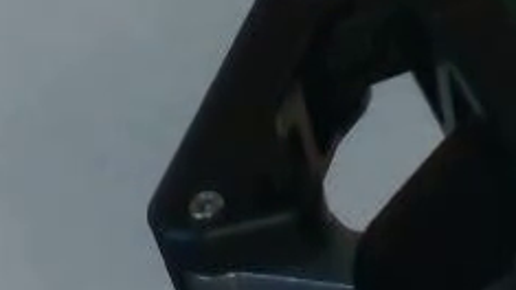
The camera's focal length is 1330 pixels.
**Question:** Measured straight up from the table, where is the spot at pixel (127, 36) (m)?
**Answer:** 0.000 m

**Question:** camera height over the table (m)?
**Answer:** 0.404 m

